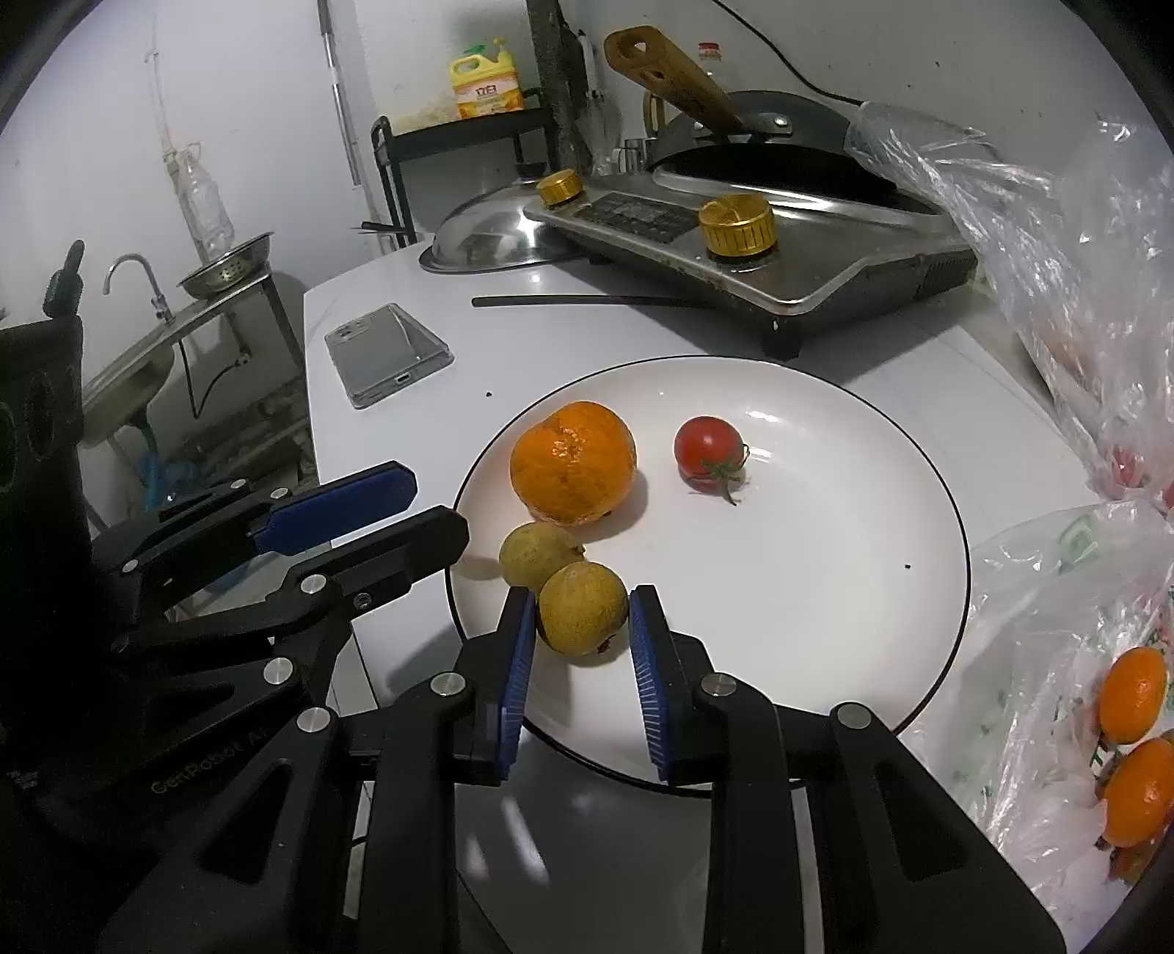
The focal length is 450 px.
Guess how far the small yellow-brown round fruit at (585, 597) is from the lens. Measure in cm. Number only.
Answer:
11.6
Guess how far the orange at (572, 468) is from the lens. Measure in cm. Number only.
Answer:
14.2
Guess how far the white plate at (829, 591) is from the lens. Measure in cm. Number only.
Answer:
13.5
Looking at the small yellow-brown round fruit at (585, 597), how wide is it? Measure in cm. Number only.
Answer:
2.6
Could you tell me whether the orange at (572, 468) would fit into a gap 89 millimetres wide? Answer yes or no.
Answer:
yes
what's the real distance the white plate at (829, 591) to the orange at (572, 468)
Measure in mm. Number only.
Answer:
97
